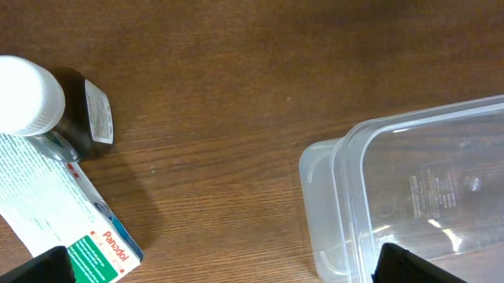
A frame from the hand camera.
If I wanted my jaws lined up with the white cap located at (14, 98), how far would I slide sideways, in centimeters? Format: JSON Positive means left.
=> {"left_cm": 8.0}
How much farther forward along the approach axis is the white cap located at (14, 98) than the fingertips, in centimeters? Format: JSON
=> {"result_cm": 4.4}
